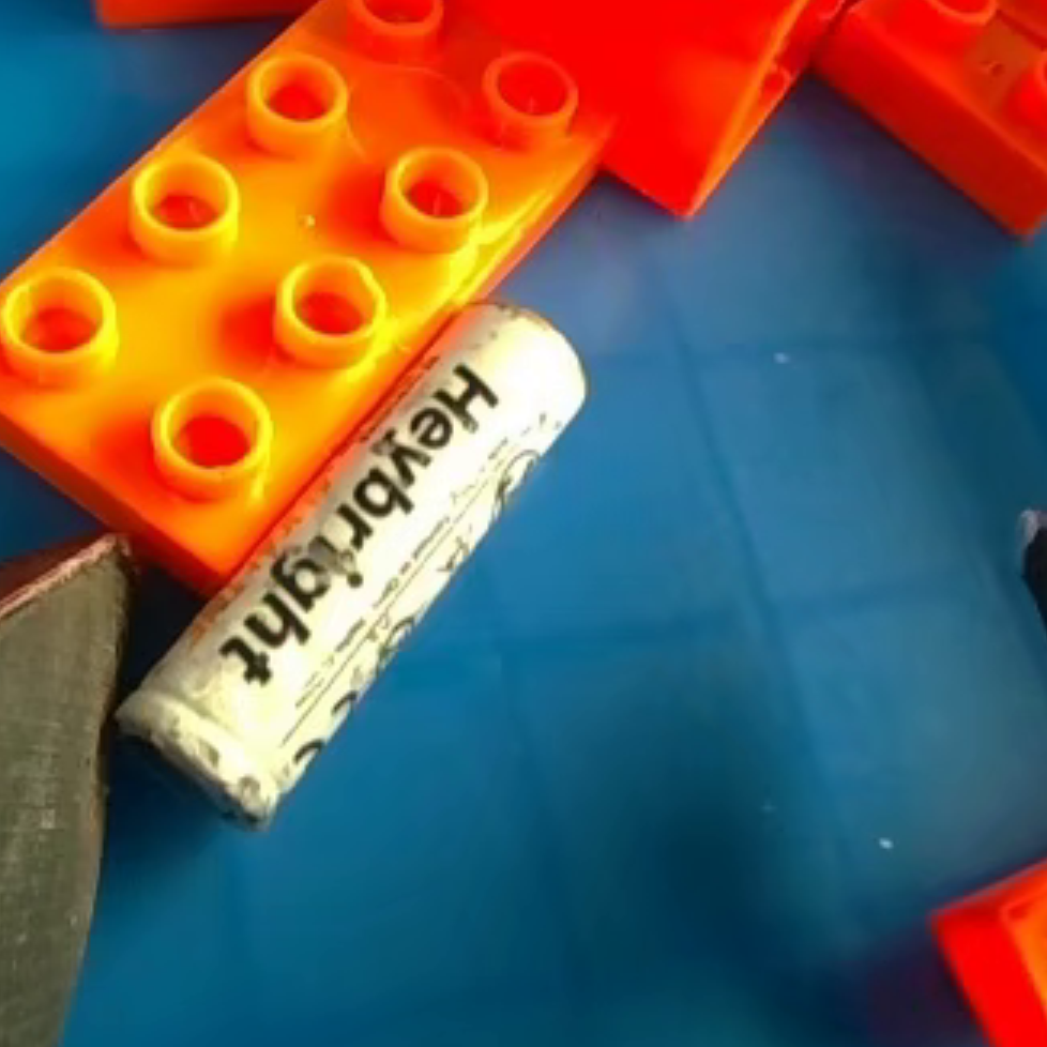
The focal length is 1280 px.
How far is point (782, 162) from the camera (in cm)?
14.3
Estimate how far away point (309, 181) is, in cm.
11.3
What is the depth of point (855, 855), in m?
0.11
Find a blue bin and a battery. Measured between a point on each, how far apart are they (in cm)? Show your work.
Blue bin: pixel (566, 981), depth ≈ 10.1 cm
Battery: pixel (268, 672), depth ≈ 9.1 cm
Difference across the image ≈ 3.4 cm
Depth difference = 10.1 − 9.1 = 1.0 cm
Straight-line distance = √(difference across the image² + depth difference²) = √(3.4² + 1.0²) = 3.5 cm
